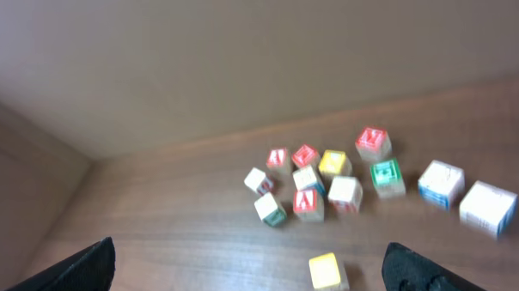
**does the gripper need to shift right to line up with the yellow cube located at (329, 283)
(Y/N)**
Y

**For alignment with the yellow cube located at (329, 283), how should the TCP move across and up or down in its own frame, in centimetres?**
You'd move 8.2 cm to the right and 17.1 cm down.

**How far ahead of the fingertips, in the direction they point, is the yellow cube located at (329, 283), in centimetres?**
Roughly 13.4 cm ahead of the tips.

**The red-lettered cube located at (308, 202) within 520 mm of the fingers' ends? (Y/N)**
Y

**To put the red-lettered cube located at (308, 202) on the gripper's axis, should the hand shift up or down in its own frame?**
You'd move down.

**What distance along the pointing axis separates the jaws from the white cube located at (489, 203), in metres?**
That'd be 0.139 m.

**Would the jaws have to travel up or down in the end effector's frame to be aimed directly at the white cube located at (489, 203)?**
In the end effector's frame, pointing straight at the white cube located at (489, 203) requires the gripper to move down.

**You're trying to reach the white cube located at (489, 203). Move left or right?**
The white cube located at (489, 203)? right.

